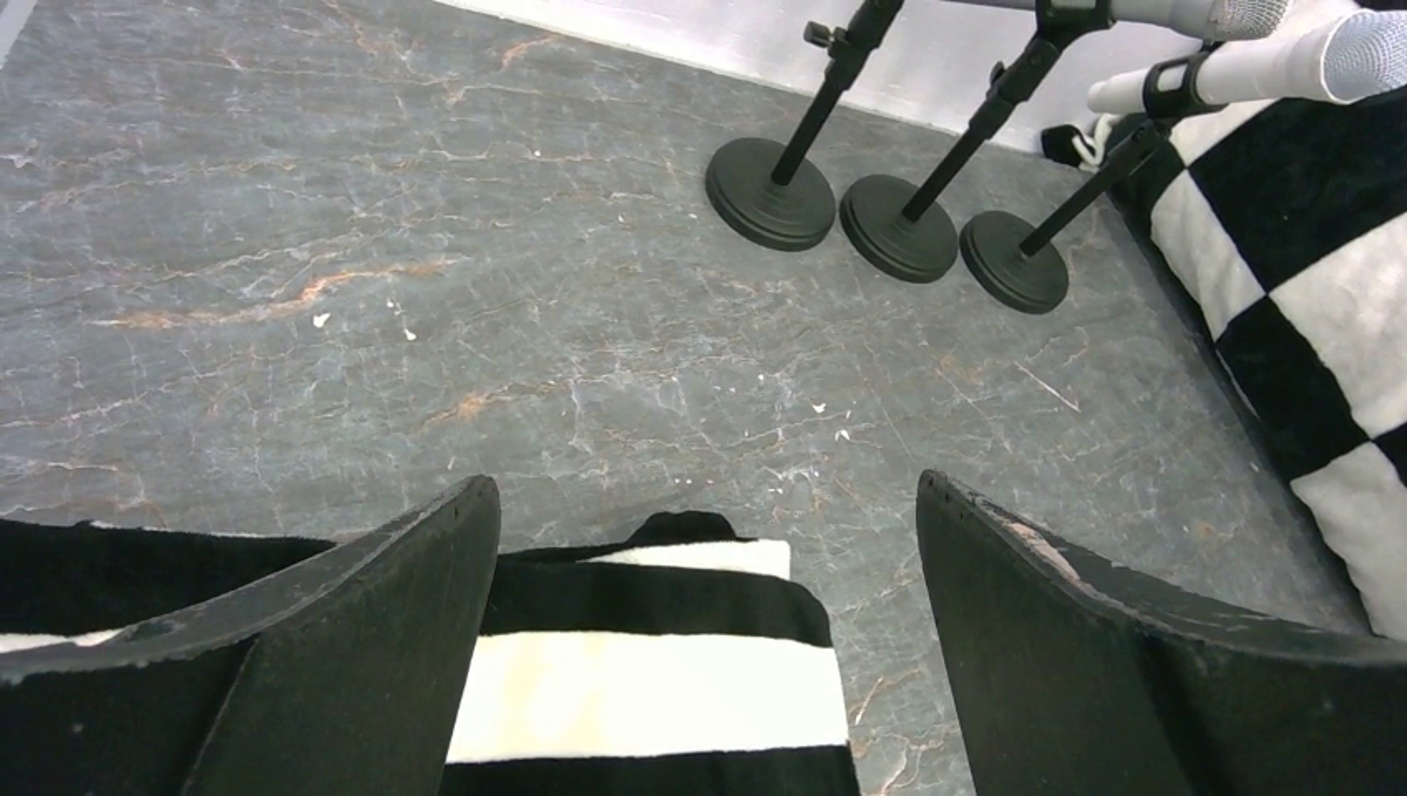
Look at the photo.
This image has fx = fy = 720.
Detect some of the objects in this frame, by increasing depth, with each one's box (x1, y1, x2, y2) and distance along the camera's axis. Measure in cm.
black and white striped cloth: [441, 512, 859, 796], 34.3 cm
microphone: [1087, 10, 1407, 116], 39.7 cm
microphone stand: [705, 0, 904, 252], 56.6 cm
microphone stand: [840, 0, 1115, 284], 60.5 cm
black and white checkered cushion: [1122, 98, 1407, 638], 61.2 cm
microphone stand: [961, 53, 1224, 313], 64.2 cm

